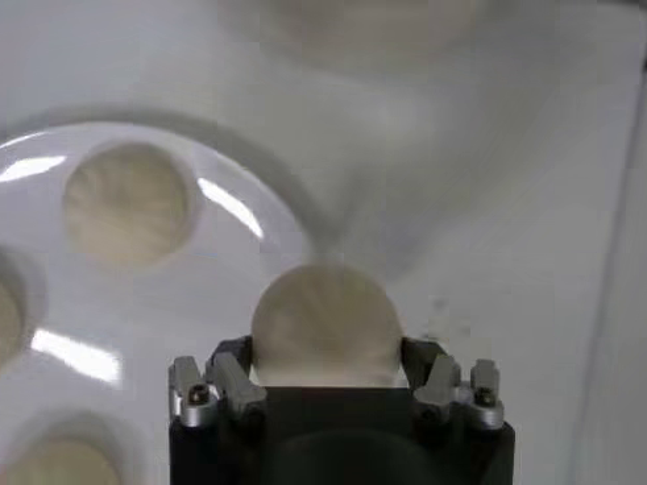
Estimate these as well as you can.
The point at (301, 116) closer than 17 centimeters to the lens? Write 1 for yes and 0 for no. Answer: 0
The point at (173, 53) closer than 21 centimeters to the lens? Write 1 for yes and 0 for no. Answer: 0
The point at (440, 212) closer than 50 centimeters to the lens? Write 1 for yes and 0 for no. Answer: 1
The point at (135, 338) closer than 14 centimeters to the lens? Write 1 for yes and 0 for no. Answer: 0
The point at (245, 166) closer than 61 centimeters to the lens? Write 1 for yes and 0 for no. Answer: 1
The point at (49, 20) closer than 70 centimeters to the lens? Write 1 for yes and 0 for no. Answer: 1
